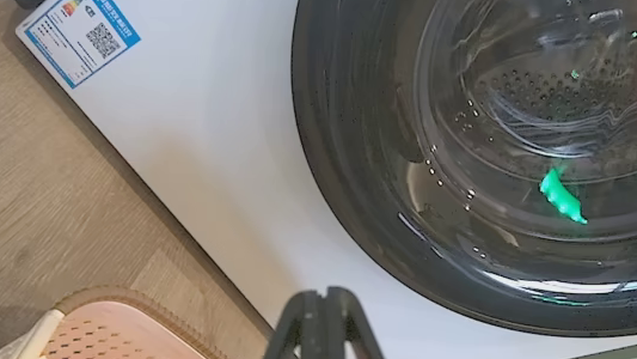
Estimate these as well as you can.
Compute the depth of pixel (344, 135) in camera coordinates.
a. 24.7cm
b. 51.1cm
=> b. 51.1cm
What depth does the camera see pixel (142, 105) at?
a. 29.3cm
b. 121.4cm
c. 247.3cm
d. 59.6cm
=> d. 59.6cm
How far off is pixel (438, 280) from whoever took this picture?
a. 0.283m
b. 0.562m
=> b. 0.562m
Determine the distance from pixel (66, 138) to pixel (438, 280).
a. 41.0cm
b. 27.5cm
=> a. 41.0cm
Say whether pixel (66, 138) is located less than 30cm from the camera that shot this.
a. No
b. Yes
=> a. No
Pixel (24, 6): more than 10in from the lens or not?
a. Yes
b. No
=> a. Yes
